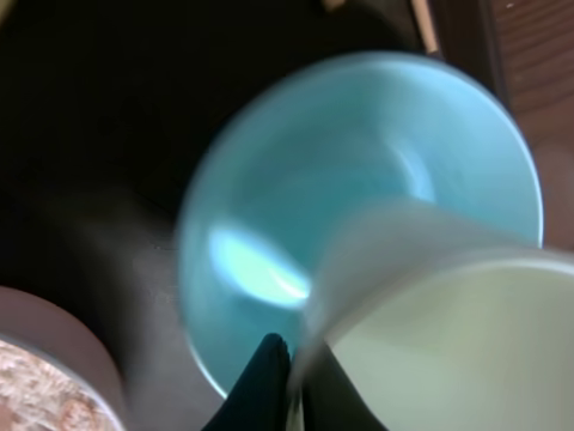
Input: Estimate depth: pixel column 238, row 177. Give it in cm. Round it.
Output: It's 14 cm away.
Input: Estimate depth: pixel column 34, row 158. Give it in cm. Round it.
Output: It's 13 cm away.
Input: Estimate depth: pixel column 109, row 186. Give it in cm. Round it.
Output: It's 13 cm away.
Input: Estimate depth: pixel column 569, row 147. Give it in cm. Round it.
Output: It's 18 cm away.
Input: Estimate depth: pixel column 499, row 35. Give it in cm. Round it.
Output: It's 16 cm away.
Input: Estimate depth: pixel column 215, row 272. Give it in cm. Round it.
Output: It's 15 cm away.
